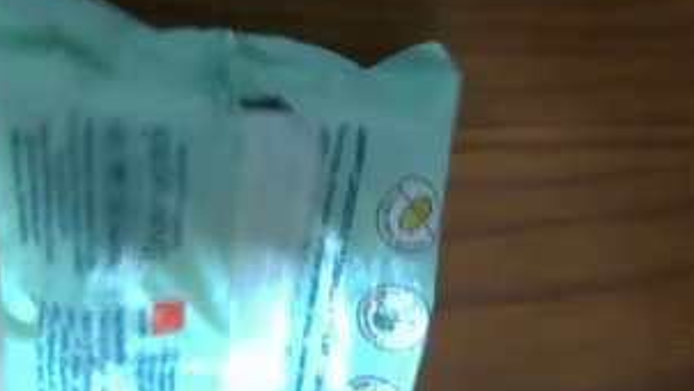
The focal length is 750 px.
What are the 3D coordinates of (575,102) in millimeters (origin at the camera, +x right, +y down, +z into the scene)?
(50, -20, 166)

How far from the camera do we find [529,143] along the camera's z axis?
0.17 m

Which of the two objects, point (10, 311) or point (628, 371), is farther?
point (628, 371)

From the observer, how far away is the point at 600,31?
0.16 meters

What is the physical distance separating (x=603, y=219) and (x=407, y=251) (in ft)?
0.21

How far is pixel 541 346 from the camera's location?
0.18 m

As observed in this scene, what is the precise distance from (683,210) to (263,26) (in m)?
0.11

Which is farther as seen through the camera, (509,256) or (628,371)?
(628,371)

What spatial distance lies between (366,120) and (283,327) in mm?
39

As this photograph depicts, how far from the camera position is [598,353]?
187mm

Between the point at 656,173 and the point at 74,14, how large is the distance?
134mm

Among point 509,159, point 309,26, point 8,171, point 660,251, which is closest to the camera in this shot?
point 8,171

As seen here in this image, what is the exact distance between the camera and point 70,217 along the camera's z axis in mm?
116

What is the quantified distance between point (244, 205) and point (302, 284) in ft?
0.06

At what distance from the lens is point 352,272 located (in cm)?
13.4

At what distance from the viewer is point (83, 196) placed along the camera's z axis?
116 mm

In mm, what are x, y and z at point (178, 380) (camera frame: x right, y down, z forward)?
(-29, 32, 128)

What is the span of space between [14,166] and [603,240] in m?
0.13

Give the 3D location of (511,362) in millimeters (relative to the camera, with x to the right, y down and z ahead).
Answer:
(40, 40, 179)

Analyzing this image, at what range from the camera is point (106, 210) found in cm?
11.7

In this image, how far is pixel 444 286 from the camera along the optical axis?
0.548 feet

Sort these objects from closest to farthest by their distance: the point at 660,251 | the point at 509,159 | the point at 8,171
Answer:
the point at 8,171 → the point at 509,159 → the point at 660,251

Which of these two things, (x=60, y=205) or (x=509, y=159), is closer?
(x=60, y=205)
